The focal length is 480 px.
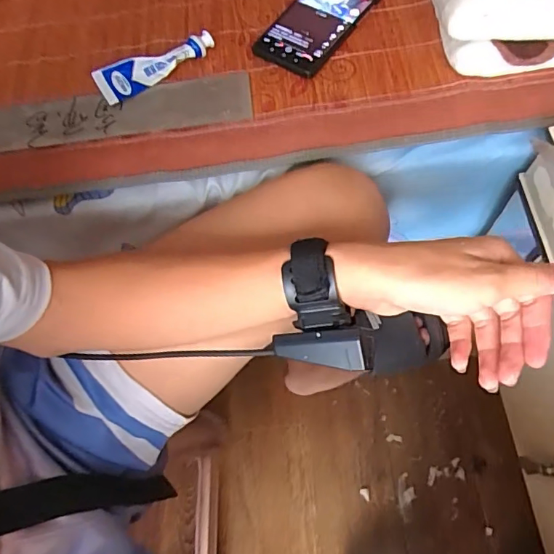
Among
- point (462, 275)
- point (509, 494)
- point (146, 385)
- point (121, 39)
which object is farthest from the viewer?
point (509, 494)

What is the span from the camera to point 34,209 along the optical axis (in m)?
0.466

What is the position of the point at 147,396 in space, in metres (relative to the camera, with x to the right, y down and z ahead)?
(-0.114, 0.105, 0.430)

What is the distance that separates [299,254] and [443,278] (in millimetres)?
93

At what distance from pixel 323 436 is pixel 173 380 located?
19.53 inches

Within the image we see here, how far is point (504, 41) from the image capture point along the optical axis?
1.379 ft

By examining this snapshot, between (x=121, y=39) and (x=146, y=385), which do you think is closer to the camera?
(x=146, y=385)

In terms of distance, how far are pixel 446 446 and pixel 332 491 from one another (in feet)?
0.679

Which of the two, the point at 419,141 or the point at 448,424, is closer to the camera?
the point at 419,141

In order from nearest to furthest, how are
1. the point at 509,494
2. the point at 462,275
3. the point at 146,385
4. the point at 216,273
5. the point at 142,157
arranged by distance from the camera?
1. the point at 462,275
2. the point at 216,273
3. the point at 146,385
4. the point at 142,157
5. the point at 509,494

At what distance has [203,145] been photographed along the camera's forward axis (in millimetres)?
465

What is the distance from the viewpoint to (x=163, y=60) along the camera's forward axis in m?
0.486

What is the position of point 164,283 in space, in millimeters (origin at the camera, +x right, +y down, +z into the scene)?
(-81, 5, 348)

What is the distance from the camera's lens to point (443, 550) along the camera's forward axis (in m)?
0.766

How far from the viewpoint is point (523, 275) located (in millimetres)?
301

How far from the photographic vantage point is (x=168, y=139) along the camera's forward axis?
1.526ft

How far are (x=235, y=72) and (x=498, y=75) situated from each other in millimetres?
260

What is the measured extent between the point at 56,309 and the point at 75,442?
0.147 m

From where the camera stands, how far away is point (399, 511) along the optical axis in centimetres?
79.8

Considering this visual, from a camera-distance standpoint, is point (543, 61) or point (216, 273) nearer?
point (216, 273)

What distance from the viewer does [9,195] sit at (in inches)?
18.27

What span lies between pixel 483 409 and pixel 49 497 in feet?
2.239

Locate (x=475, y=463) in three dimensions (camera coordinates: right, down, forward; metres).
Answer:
(0.329, 0.307, 0.810)
